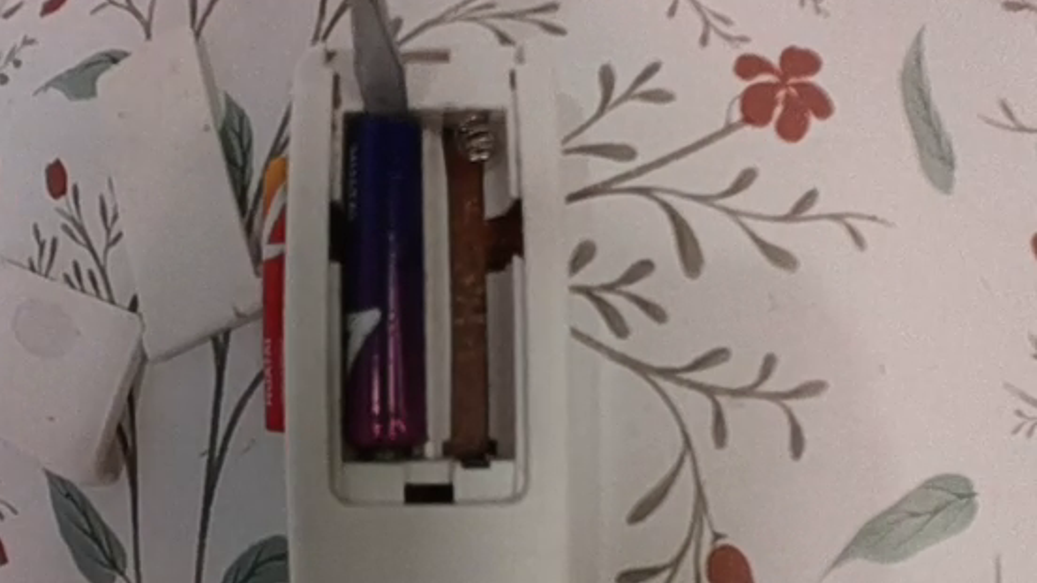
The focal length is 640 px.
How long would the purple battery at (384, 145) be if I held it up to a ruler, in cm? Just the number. 4.3
